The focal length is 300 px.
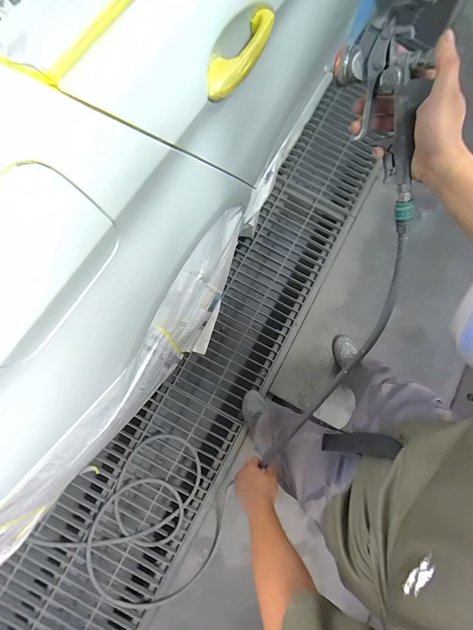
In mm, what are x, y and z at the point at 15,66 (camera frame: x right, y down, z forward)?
(-230, -259, 330)

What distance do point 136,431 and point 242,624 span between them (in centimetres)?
82.5

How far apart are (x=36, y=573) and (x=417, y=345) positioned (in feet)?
6.08

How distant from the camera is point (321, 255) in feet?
4.86

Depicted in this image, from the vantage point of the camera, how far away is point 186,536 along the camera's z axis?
3.786 ft

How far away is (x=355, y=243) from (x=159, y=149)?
4.257ft

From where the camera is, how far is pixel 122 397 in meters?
0.69

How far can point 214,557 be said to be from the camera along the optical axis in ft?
3.69

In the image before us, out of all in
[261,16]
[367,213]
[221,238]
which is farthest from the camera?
[367,213]

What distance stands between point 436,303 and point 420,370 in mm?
333

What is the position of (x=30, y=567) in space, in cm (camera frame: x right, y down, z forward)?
(-78.7, 96.8, 112.0)

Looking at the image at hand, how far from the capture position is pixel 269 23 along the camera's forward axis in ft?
1.78

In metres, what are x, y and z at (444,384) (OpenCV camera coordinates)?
(0.944, 0.317, 1.287)

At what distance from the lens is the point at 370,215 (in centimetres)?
158.9

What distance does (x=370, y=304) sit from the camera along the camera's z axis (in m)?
1.54

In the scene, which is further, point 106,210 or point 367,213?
point 367,213

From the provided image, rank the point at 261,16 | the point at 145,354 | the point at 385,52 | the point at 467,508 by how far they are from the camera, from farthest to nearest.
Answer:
the point at 145,354 > the point at 261,16 > the point at 385,52 > the point at 467,508

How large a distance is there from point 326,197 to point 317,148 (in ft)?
0.88

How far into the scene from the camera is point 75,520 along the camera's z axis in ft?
3.79

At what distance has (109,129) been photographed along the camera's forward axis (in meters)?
0.43

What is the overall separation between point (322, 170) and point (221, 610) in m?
2.01

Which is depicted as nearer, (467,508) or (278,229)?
(467,508)

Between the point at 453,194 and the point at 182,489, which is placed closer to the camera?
the point at 453,194
